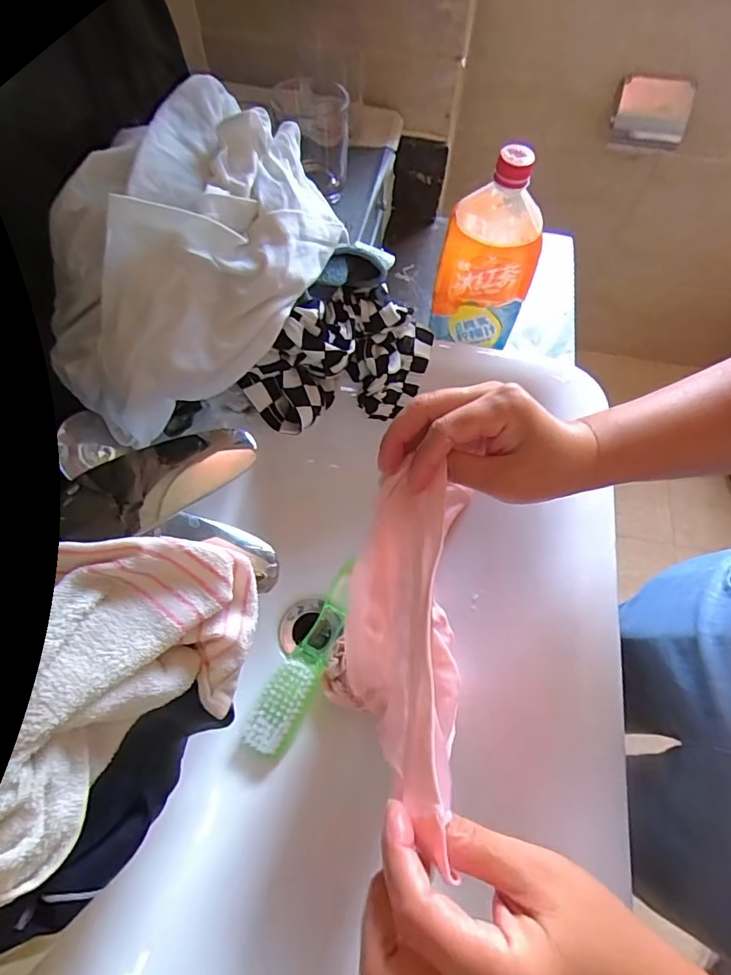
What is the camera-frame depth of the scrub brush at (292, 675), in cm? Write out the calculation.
Edges: (352, 561), (252, 750)
Physical span parallel to the image plane ≈ 19.8 cm
Span in pixels = sqrt((352 - 252)^2 + (750 - 561)^2) = 214 px
Focal length ≈ 490 px
Depth = focal length * physical span / span in pixels = 490 * 19.8 / 214 = 45.3 cm
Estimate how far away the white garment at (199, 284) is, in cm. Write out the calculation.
Edges: (53, 369), (299, 134)
Physical span parallel to the image plane ≈ 24.4 cm
Span in pixels = sqrt((299 - 53)^2 + (369 - 134)^2) = 340 px
Depth = focal length * physical span / span in pixels = 490 * 24.4 / 340 = 35.2 cm
